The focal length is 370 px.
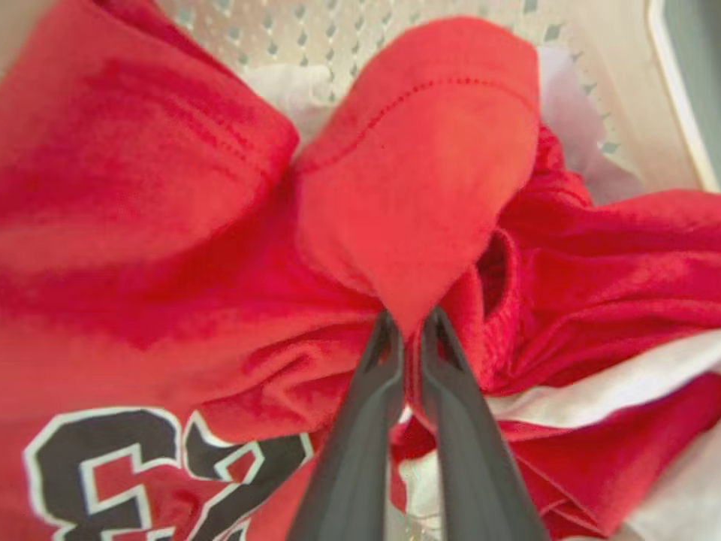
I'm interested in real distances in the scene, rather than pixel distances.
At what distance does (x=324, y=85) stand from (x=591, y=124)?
122mm

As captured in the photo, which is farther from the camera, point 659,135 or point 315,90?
point 315,90

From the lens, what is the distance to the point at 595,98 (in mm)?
133

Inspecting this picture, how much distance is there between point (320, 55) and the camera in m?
0.177

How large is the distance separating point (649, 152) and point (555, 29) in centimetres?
5.9

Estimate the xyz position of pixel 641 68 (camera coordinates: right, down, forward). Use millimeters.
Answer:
(97, -70, 115)

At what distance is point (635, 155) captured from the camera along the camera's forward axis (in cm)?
13.1

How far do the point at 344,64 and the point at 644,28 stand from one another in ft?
0.413

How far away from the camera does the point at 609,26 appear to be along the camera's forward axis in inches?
4.59

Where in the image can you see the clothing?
(411,172)

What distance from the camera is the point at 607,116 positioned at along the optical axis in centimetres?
13.3

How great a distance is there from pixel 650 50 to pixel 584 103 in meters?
0.029

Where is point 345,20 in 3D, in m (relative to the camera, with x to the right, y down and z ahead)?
(-0.006, -0.109, 0.164)

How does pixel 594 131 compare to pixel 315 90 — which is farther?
pixel 315 90

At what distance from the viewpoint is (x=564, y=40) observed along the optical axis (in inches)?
5.16

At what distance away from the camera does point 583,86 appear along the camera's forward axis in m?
0.135

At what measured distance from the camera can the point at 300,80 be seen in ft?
0.582
